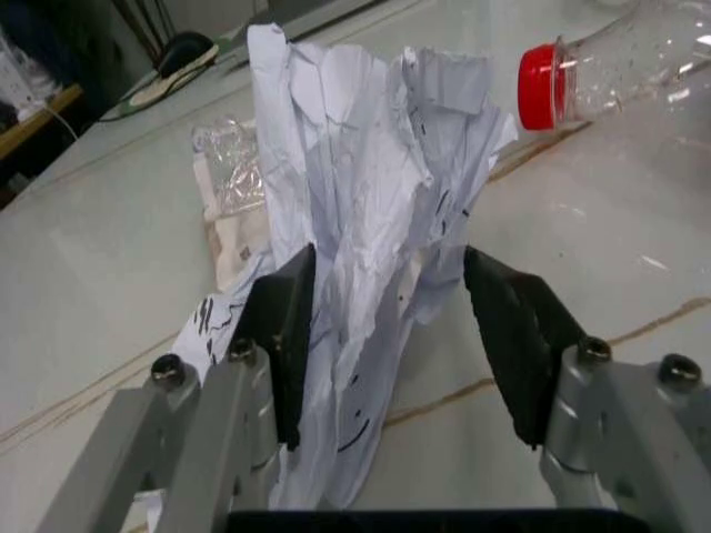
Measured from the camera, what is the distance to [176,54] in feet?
2.13

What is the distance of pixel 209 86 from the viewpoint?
510 mm

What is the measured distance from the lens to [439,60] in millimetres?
119

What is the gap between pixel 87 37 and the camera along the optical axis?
2.28 metres

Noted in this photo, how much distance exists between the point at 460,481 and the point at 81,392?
21.0cm

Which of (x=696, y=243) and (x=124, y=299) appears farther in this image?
(x=124, y=299)

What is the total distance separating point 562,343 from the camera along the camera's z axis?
0.08 metres

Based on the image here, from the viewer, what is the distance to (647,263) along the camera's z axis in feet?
0.44

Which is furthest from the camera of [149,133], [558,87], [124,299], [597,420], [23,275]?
[149,133]

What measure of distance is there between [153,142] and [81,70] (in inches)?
78.31

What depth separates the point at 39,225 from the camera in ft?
1.34

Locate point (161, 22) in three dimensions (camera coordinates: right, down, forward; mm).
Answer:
(-1179, -1134, 2192)

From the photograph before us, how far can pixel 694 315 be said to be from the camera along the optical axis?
0.384 ft

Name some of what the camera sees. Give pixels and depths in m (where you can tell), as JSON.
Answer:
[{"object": "bottle", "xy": [622, 67], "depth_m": 0.158}, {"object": "crumpled paper", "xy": [356, 200]}]

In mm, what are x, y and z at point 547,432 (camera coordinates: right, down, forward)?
(48, 30, 88)

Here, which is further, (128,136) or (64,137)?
(64,137)

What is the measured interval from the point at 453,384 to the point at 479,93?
7.7cm

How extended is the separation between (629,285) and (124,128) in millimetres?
631
